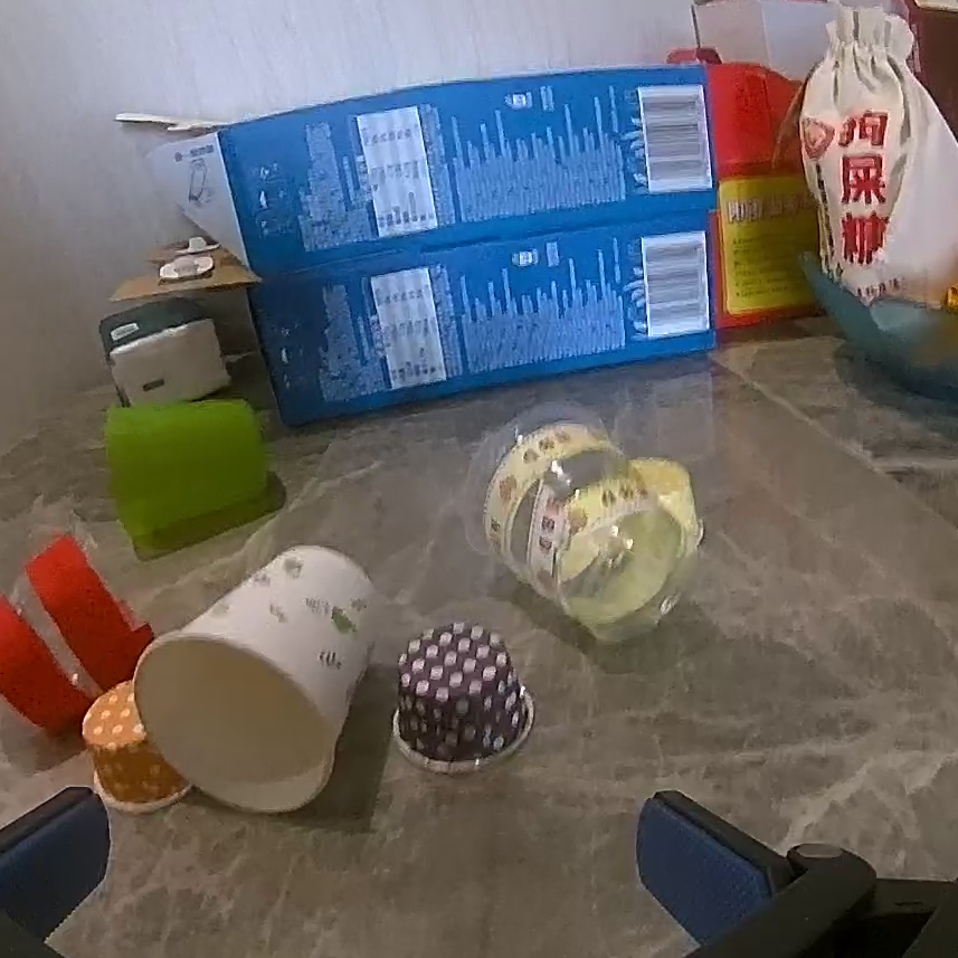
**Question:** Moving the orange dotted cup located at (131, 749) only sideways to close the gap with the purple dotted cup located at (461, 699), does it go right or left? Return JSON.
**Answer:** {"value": "right"}

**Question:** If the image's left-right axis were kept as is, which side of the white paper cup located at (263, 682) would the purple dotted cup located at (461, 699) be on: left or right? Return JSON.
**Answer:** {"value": "right"}

